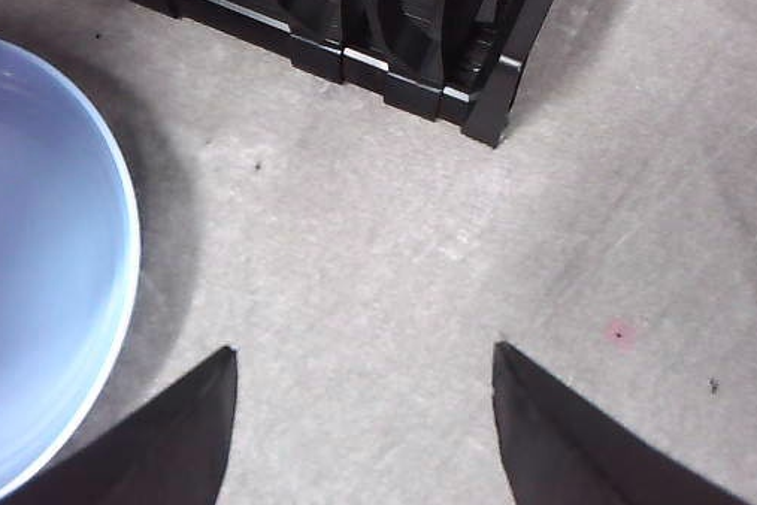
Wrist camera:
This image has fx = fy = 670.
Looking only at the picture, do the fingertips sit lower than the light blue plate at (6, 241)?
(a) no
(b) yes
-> b
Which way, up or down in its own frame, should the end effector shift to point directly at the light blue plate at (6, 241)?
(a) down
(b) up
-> a
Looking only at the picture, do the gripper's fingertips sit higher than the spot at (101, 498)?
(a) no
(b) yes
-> b
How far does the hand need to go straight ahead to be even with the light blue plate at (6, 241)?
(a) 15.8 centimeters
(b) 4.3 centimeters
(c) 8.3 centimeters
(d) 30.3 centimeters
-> a
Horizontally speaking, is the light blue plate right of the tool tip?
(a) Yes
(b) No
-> b
